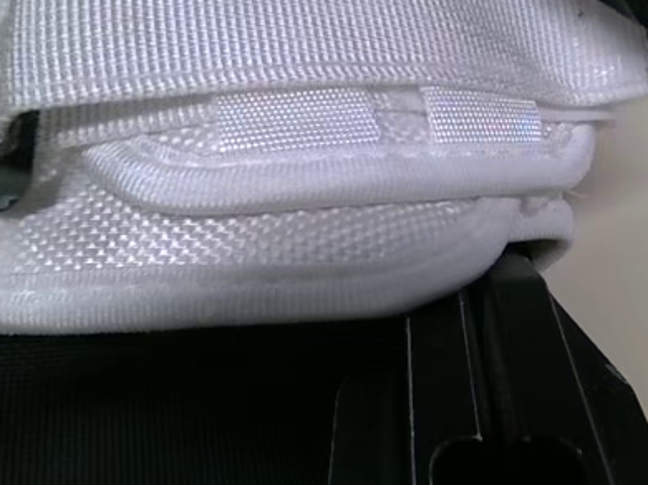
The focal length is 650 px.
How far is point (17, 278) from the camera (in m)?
0.07
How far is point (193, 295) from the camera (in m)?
0.07
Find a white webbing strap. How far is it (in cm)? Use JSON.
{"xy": [118, 19], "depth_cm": 6.9}
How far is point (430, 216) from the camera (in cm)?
7.4
